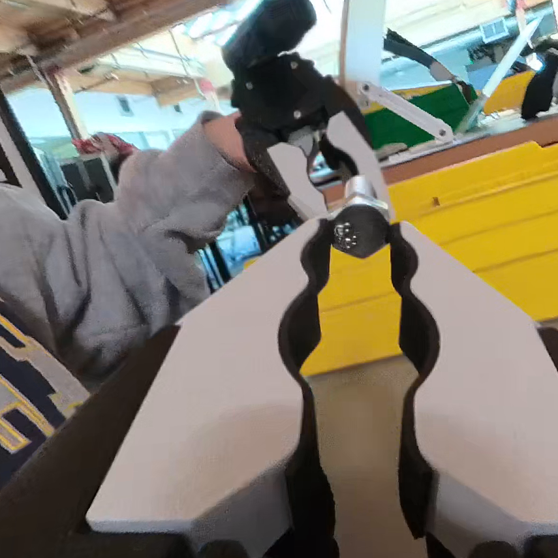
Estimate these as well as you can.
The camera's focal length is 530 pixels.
**Question:** How much distance separates the camera from pixel (477, 183) in centimetres? Just the number.
**Answer:** 50.3

**Question:** Camera distance of pixel (123, 216) in centimetres? Just the number.
**Answer:** 50.2

**Question:** Camera distance of pixel (519, 186) in centimetres? Just the number.
**Answer:** 30.9

**Question:** What is the depth value of pixel (466, 294) in centimetres? Just the number.
**Answer:** 9.9

**Question:** Need depth of pixel (339, 460) from the camera. Answer in centimetres. Just the number.
**Answer:** 28.9

**Question:** What distance is pixel (17, 215) from the camera at in centimetres? Just the number.
**Answer:** 47.1

**Question:** How far off is pixel (123, 216) from pixel (17, 215) in centimetres? Just the number.
**Answer:** 8.0

